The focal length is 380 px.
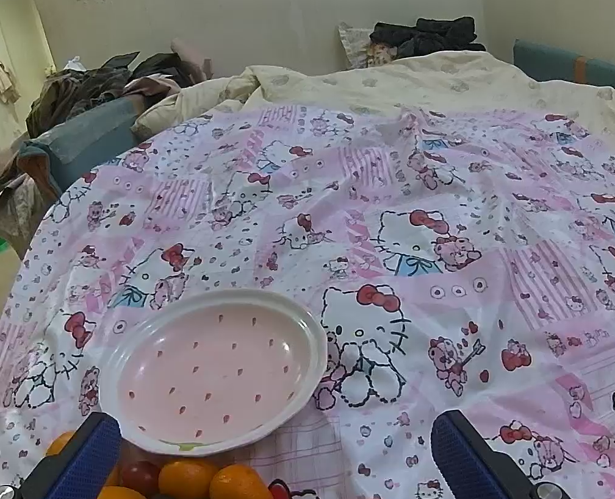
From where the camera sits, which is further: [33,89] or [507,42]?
[33,89]

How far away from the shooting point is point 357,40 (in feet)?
4.821

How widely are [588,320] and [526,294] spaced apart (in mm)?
69

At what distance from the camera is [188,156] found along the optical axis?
2.346 feet

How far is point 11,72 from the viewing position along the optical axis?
212.4 cm

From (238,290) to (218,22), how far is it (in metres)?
1.487

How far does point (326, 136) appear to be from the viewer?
0.764 metres

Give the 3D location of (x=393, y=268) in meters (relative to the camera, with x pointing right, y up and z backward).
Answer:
(0.090, -0.018, -0.388)

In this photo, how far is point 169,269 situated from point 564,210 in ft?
1.740

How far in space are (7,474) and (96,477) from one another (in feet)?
0.876

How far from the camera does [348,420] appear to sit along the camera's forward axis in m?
0.245

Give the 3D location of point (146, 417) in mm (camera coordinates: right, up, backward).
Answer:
(-131, -134, -265)

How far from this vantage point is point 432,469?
206 mm

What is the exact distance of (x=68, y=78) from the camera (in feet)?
2.624

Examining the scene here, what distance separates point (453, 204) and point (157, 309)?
38.8 cm

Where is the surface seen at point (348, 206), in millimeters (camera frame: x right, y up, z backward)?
(56, 61, -522)

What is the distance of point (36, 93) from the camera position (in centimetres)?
254.6

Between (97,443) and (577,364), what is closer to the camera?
(97,443)

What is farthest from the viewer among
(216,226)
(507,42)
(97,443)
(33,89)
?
(33,89)

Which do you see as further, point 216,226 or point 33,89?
point 33,89

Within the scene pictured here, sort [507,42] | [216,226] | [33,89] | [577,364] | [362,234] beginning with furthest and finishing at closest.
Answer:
[33,89] > [507,42] > [216,226] > [362,234] > [577,364]

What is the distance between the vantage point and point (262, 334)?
35.0 centimetres

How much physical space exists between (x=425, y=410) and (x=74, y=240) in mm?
542
